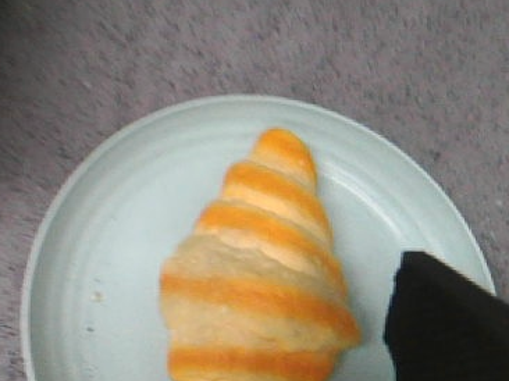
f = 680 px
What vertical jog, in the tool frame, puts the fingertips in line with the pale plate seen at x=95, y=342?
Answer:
Down 12.4 cm
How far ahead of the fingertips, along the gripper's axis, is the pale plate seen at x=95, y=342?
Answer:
15.0 cm
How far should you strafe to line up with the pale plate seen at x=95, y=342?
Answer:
Left 2.8 cm
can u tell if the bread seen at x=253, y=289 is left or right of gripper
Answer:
Right
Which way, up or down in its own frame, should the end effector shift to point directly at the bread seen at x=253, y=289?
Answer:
Down
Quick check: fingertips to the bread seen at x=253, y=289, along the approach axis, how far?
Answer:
12.8 cm
